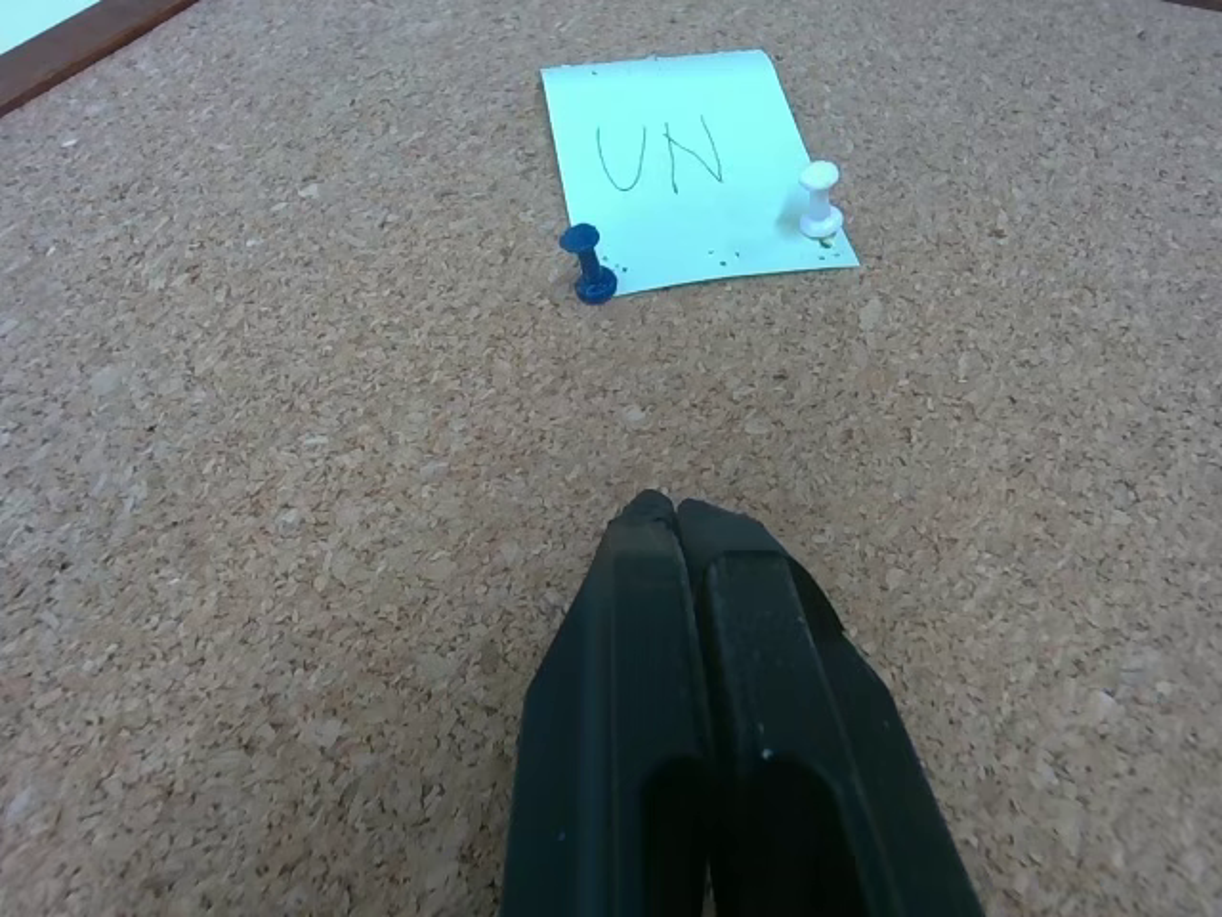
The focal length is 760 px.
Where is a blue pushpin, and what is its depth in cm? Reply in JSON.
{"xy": [594, 270], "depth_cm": 12.9}
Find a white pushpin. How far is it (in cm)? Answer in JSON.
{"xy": [820, 197], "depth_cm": 13.3}
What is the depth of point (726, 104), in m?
0.165
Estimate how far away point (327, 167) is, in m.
0.153
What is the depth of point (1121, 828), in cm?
8.7
